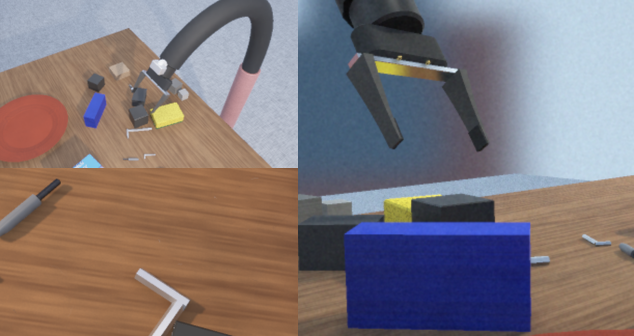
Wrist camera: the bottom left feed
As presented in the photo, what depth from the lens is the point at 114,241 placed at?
285 mm

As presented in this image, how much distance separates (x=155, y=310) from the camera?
26.7 cm

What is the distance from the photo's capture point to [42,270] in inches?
10.82

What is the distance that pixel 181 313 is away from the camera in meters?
0.267

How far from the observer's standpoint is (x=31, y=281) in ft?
0.892

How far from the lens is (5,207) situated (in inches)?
11.48

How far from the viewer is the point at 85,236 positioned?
0.936 ft

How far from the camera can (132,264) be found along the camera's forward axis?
279 millimetres

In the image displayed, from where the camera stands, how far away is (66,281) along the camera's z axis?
0.273m
